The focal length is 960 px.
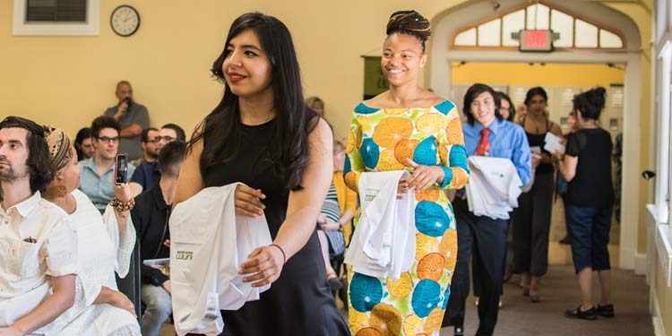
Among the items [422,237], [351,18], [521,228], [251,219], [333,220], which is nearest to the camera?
[251,219]

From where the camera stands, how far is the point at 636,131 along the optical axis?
1012cm

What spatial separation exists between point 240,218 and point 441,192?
1.81 m

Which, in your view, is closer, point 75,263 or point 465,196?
point 75,263

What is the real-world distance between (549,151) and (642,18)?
2.97m

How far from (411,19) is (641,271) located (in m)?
6.94

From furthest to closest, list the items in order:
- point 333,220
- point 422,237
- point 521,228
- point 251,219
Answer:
point 521,228 > point 333,220 > point 422,237 > point 251,219

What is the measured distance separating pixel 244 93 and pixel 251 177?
0.67ft

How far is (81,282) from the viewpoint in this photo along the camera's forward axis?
297 cm

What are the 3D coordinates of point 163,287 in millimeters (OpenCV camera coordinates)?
(-863, 596, 4812)

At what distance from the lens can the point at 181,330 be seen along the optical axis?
2234 millimetres

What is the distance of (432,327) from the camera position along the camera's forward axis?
12.7 feet

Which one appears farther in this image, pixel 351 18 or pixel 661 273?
pixel 351 18

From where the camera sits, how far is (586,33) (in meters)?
9.95

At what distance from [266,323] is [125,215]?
1524 mm

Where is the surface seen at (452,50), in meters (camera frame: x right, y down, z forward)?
(1.21, -1.23, 10.06)

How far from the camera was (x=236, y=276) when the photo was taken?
222cm

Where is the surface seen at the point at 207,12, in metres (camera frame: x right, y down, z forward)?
(-1.36, -1.65, 10.16)

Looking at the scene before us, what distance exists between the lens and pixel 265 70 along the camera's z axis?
2.33 m

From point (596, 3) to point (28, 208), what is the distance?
26.1 ft

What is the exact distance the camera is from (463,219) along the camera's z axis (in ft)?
17.7

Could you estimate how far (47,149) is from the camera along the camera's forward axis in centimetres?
297

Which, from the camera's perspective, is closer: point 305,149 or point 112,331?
point 305,149
